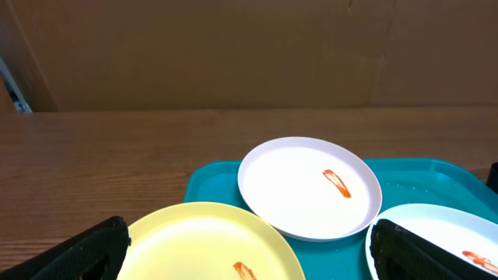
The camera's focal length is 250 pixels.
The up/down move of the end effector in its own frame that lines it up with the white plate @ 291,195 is 14.6 cm down.
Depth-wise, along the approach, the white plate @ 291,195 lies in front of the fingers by 20.5 cm.
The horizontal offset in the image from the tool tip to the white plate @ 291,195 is 5.6 cm right.
